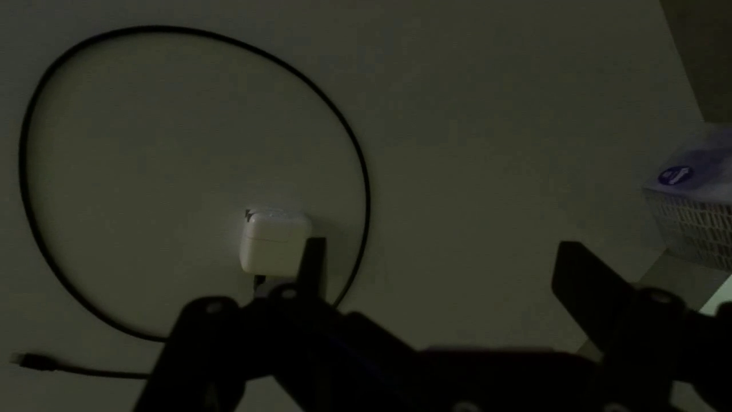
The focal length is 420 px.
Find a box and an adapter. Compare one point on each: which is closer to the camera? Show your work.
Box: pixel (695, 201), depth ≈ 40.4 cm
Adapter: pixel (275, 244), depth ≈ 29.2 cm
Comparison: 29.2 < 40.4
Closer: adapter
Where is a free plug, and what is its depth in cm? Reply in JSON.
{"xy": [36, 361], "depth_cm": 27.9}
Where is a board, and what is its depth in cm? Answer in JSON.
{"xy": [468, 143], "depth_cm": 36.6}
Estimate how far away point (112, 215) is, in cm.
27.7
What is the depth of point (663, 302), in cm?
11.3
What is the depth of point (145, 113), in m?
0.27
